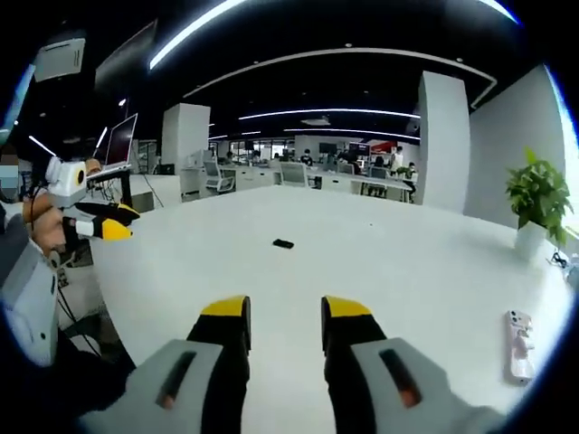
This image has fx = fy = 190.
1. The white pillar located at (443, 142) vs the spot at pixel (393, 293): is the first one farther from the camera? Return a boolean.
true
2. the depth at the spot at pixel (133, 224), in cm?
The depth is 44.8 cm.
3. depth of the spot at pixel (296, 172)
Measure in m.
I'd say 2.672 m.
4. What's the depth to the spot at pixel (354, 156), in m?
I'd say 4.663 m.
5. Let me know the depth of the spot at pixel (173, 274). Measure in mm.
Looks like 260 mm.
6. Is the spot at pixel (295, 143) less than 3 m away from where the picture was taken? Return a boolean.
false
